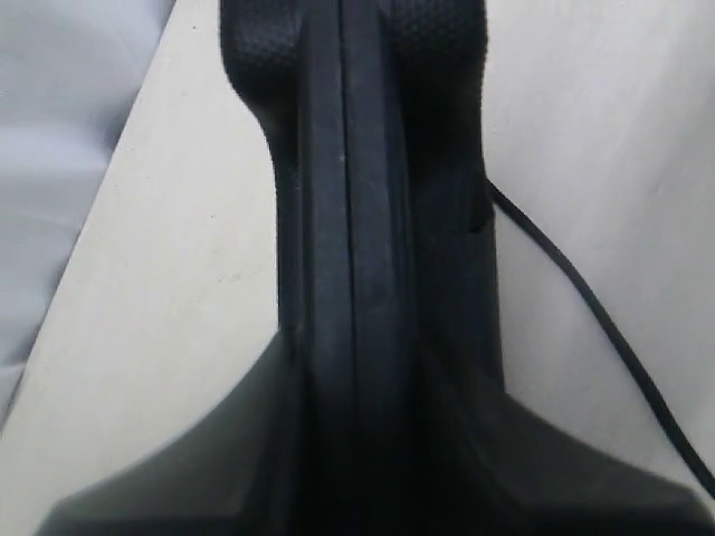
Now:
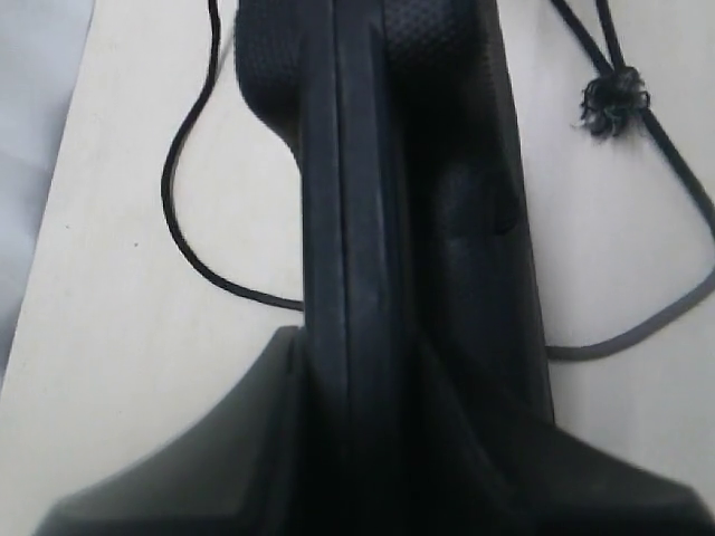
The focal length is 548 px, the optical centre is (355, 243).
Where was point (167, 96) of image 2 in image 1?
out of view
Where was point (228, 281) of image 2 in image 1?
hidden
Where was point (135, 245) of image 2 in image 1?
hidden
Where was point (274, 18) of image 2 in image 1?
moved
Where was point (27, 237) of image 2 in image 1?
[157, 27]
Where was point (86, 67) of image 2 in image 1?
out of view
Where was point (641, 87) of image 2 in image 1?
out of view
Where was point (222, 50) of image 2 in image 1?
out of view
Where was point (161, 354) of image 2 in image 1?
[260, 175]
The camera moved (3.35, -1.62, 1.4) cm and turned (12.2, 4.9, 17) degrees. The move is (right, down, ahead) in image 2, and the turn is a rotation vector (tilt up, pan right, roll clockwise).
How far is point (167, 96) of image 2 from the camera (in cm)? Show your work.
Same point in image 1: out of view, so can't triangulate
Estimated depth: about 46.7 cm
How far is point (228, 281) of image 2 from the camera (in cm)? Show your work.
Same point in image 1: hidden, so can't triangulate
Estimated depth: about 40.0 cm
